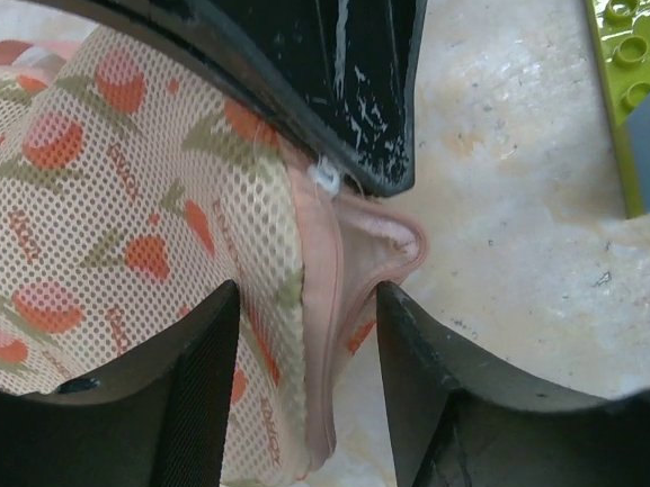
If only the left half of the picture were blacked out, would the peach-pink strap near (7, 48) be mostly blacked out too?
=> Yes.
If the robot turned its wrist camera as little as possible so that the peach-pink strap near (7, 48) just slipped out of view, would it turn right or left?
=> Right.
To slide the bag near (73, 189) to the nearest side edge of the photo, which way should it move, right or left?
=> Left.
